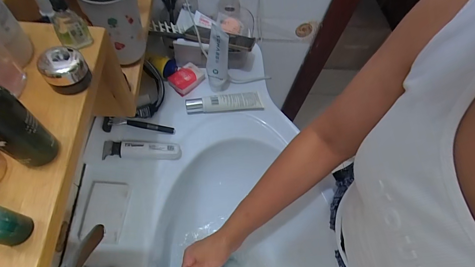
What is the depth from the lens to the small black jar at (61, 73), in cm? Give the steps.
Edge pixels: (38, 70), (90, 70)
Real span across the view ≈ 4.5 cm
Span in the image = 90 − 38 = 52 px
Focal length ≈ 260 px
Depth = focal length × real span / span in the image = 260 × 4.5 / 52 = 22.5 cm
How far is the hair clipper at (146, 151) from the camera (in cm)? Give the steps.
Edge pixels: (102, 150), (181, 150)
Real span across the view ≈ 15.7 cm
Span in the image = 181 − 102 = 79 px
Depth = focal length × real span / span in the image = 260 × 15.7 / 79 = 51.7 cm
